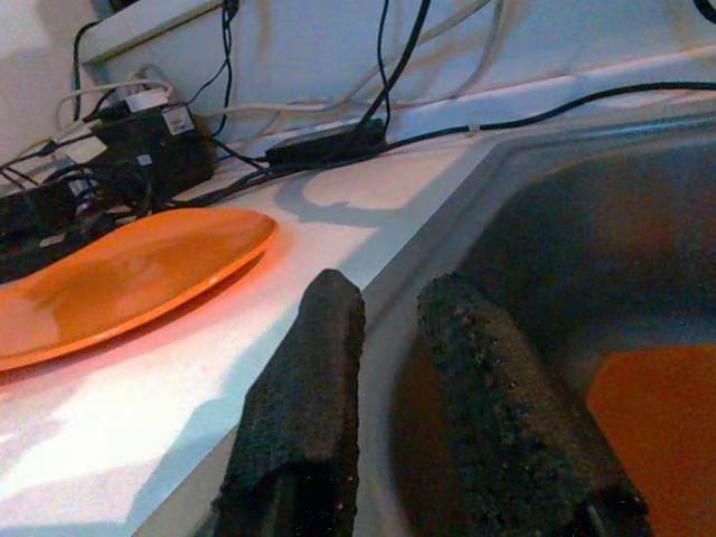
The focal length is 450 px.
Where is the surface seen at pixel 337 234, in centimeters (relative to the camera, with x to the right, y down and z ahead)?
(-1.4, -2.0, 30.8)

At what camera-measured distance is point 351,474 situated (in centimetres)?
6.0

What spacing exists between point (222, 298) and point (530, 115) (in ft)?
1.080

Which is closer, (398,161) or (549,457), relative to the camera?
(549,457)

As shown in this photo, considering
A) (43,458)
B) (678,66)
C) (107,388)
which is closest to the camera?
(43,458)

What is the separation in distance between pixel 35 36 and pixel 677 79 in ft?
2.624

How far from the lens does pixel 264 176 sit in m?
0.506

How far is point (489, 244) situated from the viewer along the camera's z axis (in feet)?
0.859

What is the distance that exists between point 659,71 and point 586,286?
0.627ft

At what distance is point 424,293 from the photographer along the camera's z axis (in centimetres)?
10.3

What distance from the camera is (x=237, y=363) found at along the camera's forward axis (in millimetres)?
195

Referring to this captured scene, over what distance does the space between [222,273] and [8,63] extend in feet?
2.059

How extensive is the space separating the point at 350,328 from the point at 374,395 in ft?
0.257

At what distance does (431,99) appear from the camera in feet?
1.544

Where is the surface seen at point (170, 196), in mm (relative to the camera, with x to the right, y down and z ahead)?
(-242, -87, 577)

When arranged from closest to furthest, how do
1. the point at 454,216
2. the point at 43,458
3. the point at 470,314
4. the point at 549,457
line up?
1. the point at 549,457
2. the point at 470,314
3. the point at 43,458
4. the point at 454,216

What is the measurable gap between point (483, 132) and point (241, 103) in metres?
0.329

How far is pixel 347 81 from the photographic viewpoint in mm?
494

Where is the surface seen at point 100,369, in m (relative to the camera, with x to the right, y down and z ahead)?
(-0.129, 0.053, 0.222)

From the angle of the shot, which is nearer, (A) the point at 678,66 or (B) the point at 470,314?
(B) the point at 470,314

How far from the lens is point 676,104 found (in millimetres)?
351

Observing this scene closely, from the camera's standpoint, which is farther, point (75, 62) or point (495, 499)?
point (75, 62)

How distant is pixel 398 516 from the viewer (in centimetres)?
11.5
